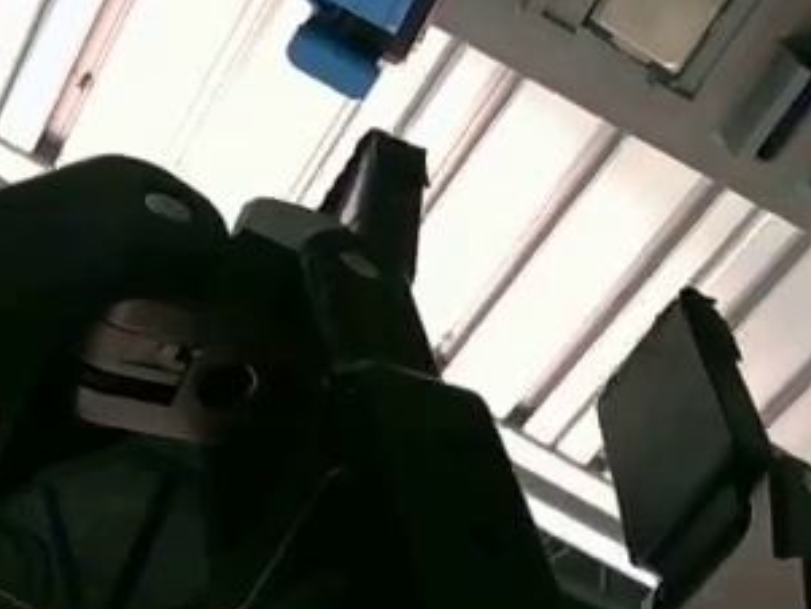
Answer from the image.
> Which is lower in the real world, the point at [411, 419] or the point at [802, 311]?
point at [802, 311]
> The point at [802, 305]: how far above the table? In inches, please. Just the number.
0
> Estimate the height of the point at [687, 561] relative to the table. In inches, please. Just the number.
10
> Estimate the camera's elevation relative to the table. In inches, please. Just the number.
14
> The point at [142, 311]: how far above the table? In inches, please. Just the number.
10
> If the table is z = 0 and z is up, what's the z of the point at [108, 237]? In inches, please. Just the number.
10
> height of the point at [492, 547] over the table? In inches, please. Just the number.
11
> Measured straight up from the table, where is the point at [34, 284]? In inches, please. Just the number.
11
